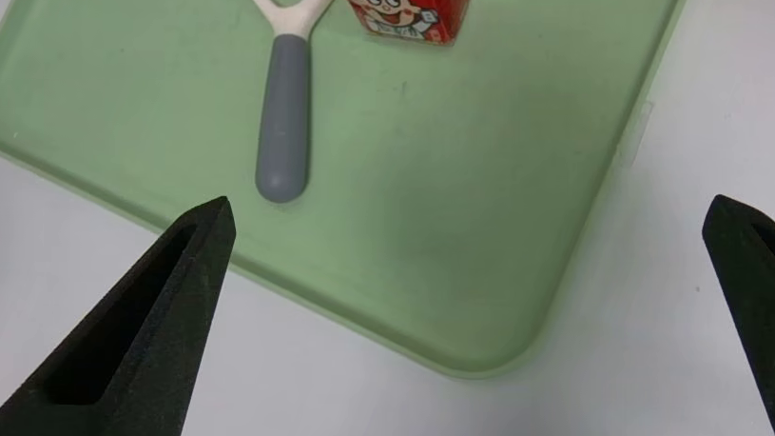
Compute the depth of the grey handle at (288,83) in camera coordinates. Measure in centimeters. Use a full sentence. The camera sees the grey handle at (288,83) at a depth of 30.1 cm.
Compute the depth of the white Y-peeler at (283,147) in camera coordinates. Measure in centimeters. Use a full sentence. The camera sees the white Y-peeler at (283,147) at a depth of 29.2 cm.
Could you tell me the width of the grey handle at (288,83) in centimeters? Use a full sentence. For the grey handle at (288,83), the width is 2.3 cm.
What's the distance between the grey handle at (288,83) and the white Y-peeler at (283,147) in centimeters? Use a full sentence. The grey handle at (288,83) and the white Y-peeler at (283,147) are 3.4 cm apart.
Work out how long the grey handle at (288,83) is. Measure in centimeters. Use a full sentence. In real life, the grey handle at (288,83) is about 8.6 cm long.
